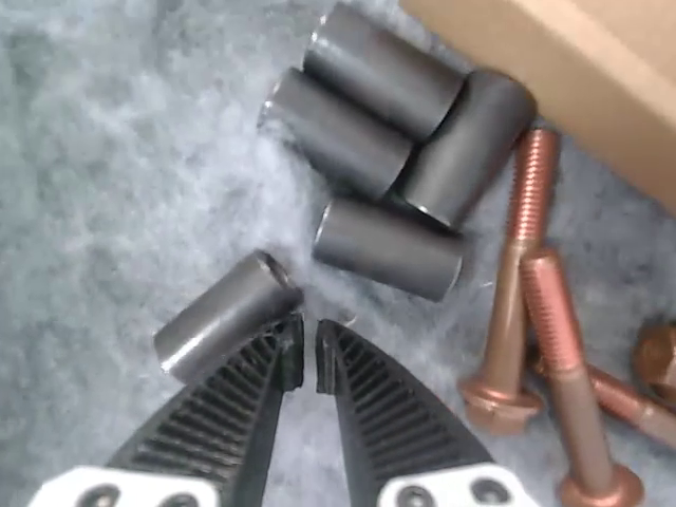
Question: Say the depth of the lone sleeve at (227, 318). (in cm) Round it. Digits only.
Answer: 12

Question: depth of pixel (229, 289) relative to pixel (72, 485), how much more
(in cm) Round it. Digits only.
Answer: 5

Question: Looking at this photo, what's the depth of pixel (78, 206)? (in cm) Round it. Digits only.
Answer: 13

Question: Given pixel (133, 379) and pixel (446, 70), return the one closer to the camera.
Answer: pixel (446, 70)

Question: For this image, determine the depth of pixel (157, 60). (in cm) Round it. Digits only.
Answer: 13

Question: how far away is pixel (630, 389) from the camera in this shot
(in cm) Round it. Digits only.
Answer: 13

